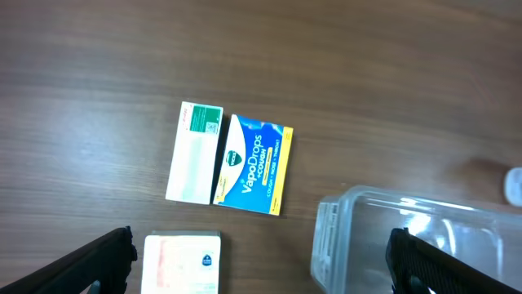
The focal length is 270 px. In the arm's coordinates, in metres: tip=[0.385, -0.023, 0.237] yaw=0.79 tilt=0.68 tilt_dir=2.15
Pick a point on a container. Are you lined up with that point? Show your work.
Container: at (475, 233)
Where the gripper would land if it went straight down: (227, 213)
Gap right in the picture: about 0.365 m
Gap up in the picture: about -0.029 m
Picture right, in the arm's axes = (cos(yaw), sin(yaw)) = (cos(0.79), sin(0.79)) = (0.704, 0.710)
Picture up, in the arm's axes = (-sin(yaw), cos(yaw)) = (-0.710, 0.704)
Move = gap right * picture right + gap up * picture up = 0.365 * (0.704, 0.710) + (-0.029) * (-0.710, 0.704) = (0.278, 0.239) m
New position = tip + move = (0.385, -0.023) + (0.278, 0.239) = (0.663, 0.216) m
Distance to move = sqrt(0.278^2 + 0.239^2) = 0.367 m
Lined up (within 0.02 m)? 0.367 >= 0.02, so no
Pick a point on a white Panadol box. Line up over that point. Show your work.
White Panadol box: at (189, 186)
Where the gripper would land if it went straight down: (227, 213)
Gap right in the picture: about -0.047 m
Gap up in the picture: about 0.031 m
Picture right, in the arm's axes = (cos(yaw), sin(yaw)) = (cos(0.79), sin(0.79)) = (0.704, 0.710)
Picture up, in the arm's axes = (-sin(yaw), cos(yaw)) = (-0.710, 0.704)
Move = gap right * picture right + gap up * picture up = -0.047 * (0.704, 0.710) + 0.031 * (-0.710, 0.704) = (-0.055, -0.012) m
New position = tip + move = (0.385, -0.023) + (-0.055, -0.012) = (0.330, -0.035) m
Distance to move = sqrt((-0.055)^2 + (-0.012)^2) = 0.056 m
Lined up before moving (within 0.02 m)? 0.056 >= 0.02, so no
